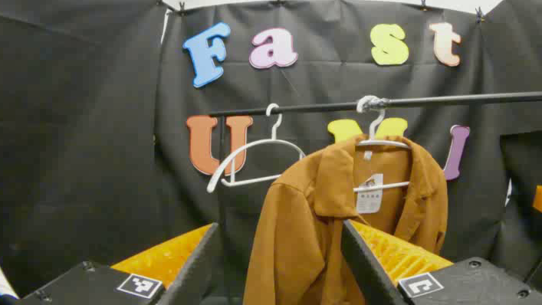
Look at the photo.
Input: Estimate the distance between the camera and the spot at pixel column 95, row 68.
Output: Roughly 72.4 cm.
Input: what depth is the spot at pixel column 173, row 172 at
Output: Roughly 106.6 cm.
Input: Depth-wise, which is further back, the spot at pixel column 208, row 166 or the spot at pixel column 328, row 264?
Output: The spot at pixel column 208, row 166.
